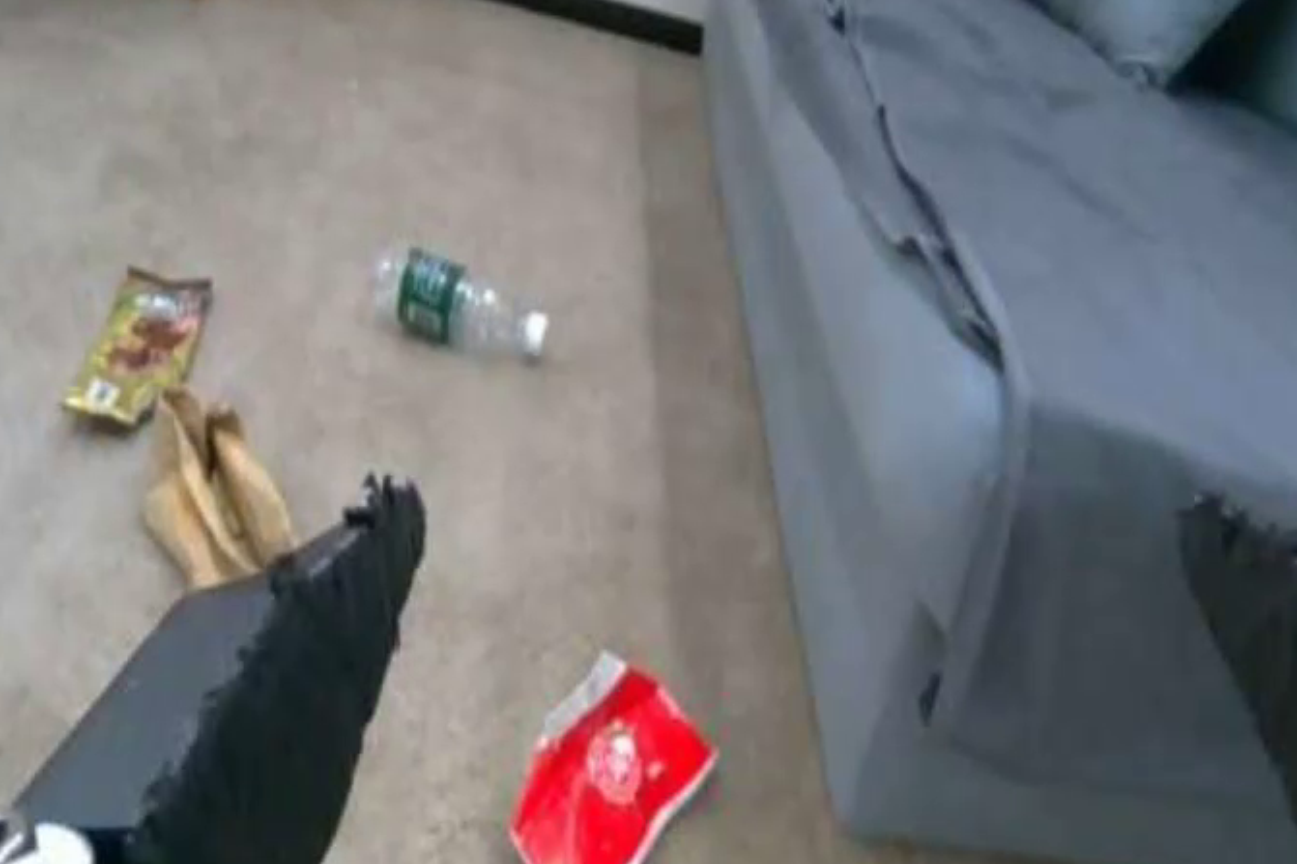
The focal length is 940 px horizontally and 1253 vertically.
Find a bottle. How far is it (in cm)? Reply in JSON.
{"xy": [424, 292], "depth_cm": 93.7}
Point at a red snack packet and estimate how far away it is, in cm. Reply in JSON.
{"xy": [625, 760], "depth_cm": 62.6}
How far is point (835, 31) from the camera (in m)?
0.906
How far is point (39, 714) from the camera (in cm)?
58.6
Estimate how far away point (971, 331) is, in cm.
54.3
